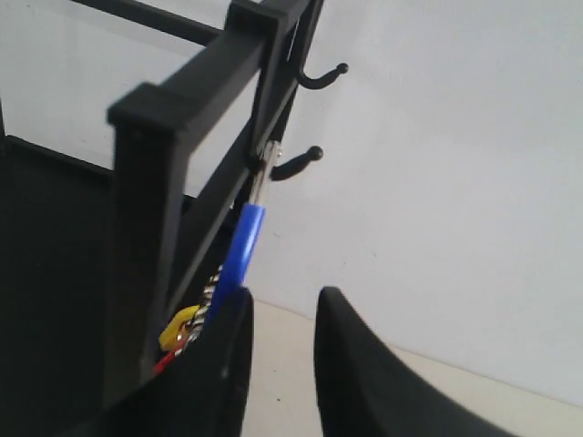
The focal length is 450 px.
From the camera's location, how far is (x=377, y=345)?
87 mm

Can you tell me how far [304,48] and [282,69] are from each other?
19 millimetres

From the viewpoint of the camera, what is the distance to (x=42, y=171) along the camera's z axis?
364 millimetres

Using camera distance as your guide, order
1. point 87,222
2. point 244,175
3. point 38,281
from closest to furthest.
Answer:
point 244,175
point 38,281
point 87,222

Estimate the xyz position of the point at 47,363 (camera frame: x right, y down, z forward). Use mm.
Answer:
(-134, 90, 251)

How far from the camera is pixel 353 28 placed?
1.150 feet

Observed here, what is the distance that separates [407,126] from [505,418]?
350 mm

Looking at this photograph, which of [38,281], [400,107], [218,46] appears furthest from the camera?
[400,107]

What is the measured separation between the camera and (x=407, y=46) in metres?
0.352

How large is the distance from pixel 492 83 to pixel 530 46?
3.5cm

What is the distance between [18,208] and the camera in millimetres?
327

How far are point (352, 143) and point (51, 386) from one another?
29.0 cm

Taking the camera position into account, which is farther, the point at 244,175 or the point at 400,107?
the point at 400,107

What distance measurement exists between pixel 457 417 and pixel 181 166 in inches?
2.20

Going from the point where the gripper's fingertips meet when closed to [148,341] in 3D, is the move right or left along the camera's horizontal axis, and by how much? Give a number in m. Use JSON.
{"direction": "left", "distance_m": 0.030}

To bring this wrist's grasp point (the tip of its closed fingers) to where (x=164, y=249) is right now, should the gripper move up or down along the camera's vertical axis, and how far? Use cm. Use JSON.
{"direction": "up", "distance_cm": 2.3}

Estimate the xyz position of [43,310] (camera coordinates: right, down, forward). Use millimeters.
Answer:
(-149, 67, 273)

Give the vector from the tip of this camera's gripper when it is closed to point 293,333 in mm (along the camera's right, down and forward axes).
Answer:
(5, 121, 397)

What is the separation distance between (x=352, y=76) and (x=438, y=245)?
192mm

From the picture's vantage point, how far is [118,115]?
0.066 metres

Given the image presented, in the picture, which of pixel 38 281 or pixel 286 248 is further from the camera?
pixel 286 248

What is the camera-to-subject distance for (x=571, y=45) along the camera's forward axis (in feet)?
1.085

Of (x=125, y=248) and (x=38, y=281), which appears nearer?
(x=125, y=248)

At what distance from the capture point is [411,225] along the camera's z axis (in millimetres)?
443

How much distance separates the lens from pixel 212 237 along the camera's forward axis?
148 mm

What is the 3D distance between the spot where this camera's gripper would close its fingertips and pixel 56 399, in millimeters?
185

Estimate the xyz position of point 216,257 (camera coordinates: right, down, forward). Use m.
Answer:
(-0.054, 0.042, 0.330)
